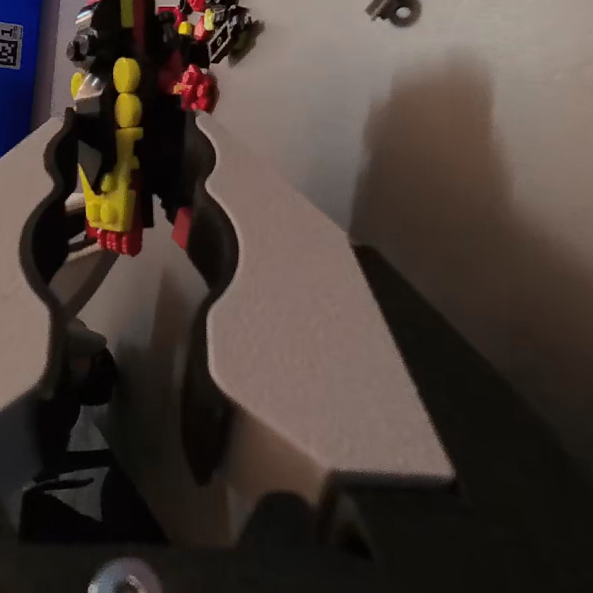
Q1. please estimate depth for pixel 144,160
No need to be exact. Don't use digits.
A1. Fourteen centimetres

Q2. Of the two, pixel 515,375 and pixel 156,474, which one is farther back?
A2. Pixel 156,474

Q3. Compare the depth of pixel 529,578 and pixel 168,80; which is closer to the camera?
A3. Pixel 529,578

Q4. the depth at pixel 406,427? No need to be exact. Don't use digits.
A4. Eight centimetres

